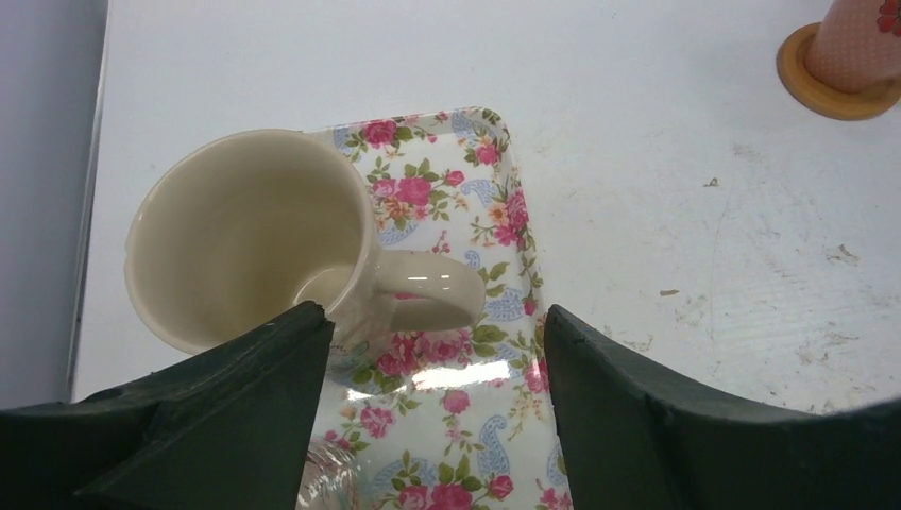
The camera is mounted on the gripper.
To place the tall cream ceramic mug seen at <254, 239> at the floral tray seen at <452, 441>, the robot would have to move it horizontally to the right in the image.
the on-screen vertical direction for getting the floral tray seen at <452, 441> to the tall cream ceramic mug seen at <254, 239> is up
